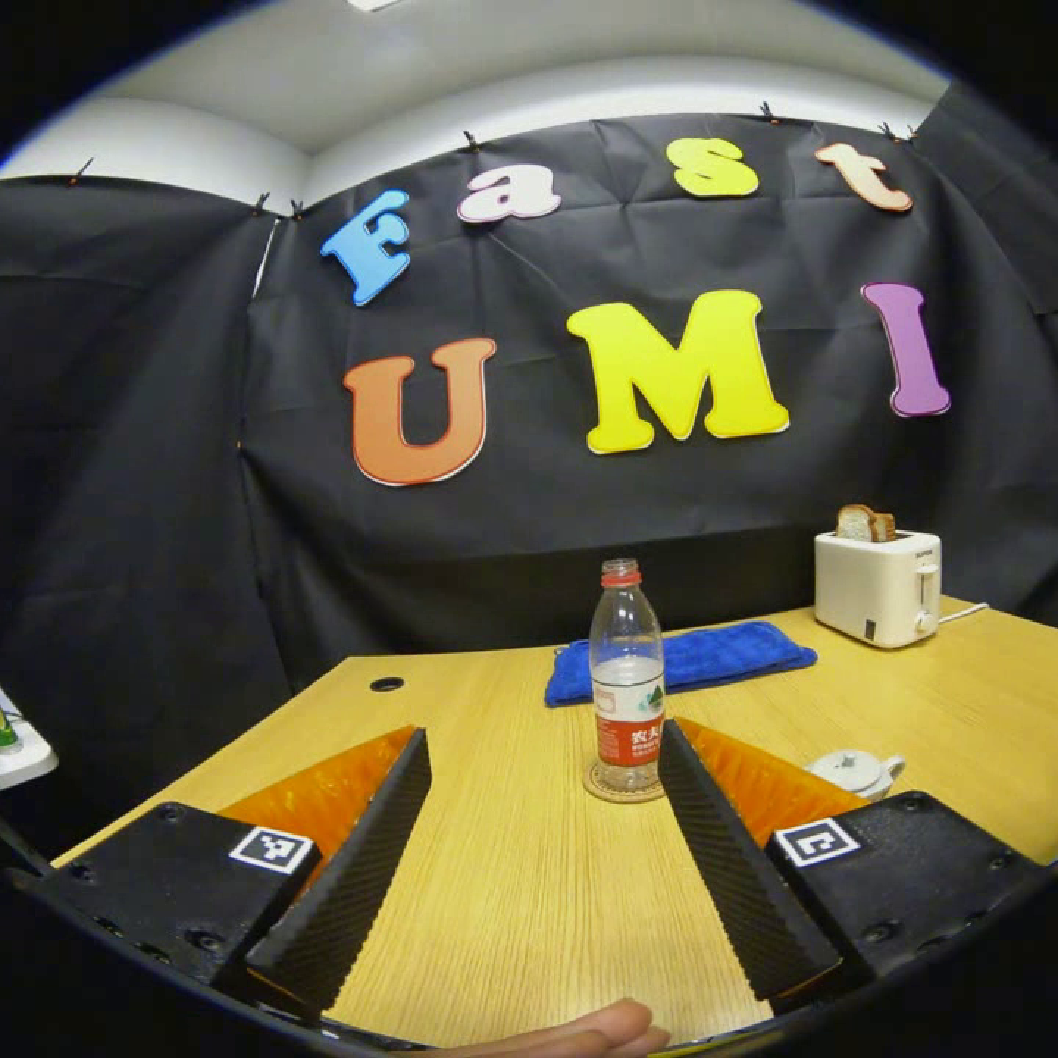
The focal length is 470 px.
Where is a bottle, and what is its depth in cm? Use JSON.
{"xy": [628, 637], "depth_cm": 32.2}
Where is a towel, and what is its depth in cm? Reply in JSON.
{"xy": [711, 656], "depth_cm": 54.6}
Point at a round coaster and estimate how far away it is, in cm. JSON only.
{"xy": [607, 795], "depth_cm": 32.1}
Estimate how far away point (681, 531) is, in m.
0.705
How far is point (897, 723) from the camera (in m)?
0.328
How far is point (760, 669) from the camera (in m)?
0.506
